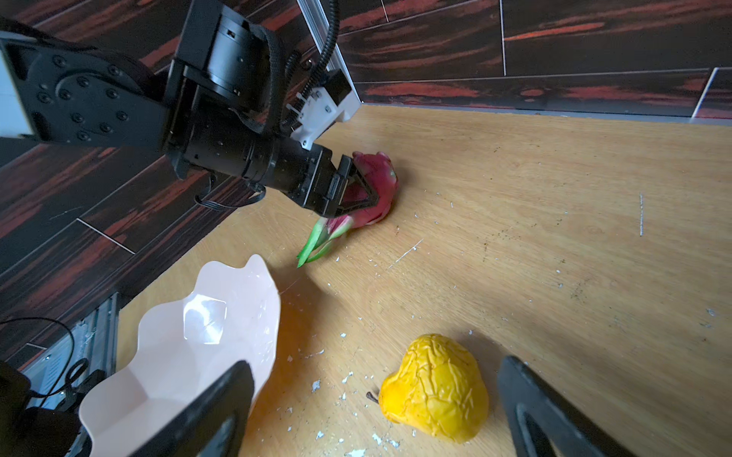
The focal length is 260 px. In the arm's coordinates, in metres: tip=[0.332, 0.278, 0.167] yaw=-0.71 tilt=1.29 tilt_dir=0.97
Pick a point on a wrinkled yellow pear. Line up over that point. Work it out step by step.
Wrinkled yellow pear: pixel (435, 388)
Going straight down, the gripper lands at: (438, 434)
Offset right in the picture ≈ 0.004 m
Offset up in the picture ≈ 0.021 m
Picture right, in the arm's axes = (cos(yaw), sin(yaw)) = (cos(-0.71), sin(-0.71)) = (0.758, -0.652)
Picture up, in the arm's axes = (-sin(yaw), cos(yaw)) = (0.652, 0.758)
Move = offset right × picture right + offset up × picture up = 0.004 × (0.758, -0.652) + 0.021 × (0.652, 0.758) = (0.017, 0.013) m
Target = tip + move = (0.332, 0.278) + (0.017, 0.013) = (0.349, 0.291) m
Distance to move = √(0.017² + 0.013²) = 0.021 m
Lined up to begin with (within 0.02 m)? 0.021 ≥ 0.02, so no
